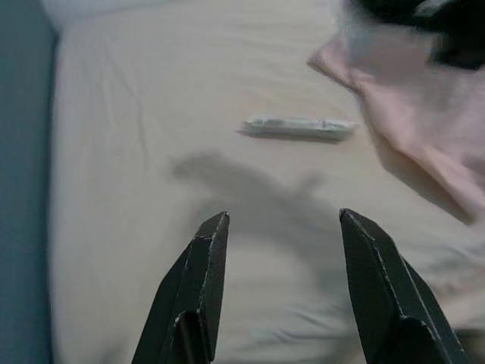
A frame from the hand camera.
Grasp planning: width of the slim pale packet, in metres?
0.024

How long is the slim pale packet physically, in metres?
0.144

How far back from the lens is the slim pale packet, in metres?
0.406

